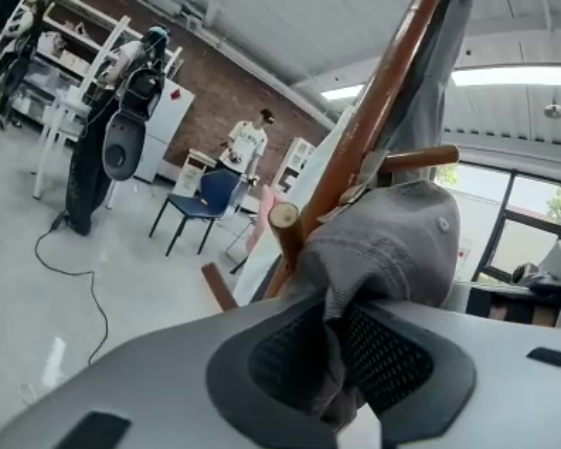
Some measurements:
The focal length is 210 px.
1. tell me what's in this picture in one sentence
a gripper holds a grey cap by a brown wooden stand with pegs, in a bright room with a brick wall, a dark blue chair and a few people in the background.
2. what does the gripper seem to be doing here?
handling a cap at a wooden rack
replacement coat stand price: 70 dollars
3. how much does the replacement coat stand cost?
70 dollars
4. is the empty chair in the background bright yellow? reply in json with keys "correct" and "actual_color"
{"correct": false, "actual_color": "dark blue"}
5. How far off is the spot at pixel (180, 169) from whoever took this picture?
3.68 m
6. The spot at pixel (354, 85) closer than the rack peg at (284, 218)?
nope
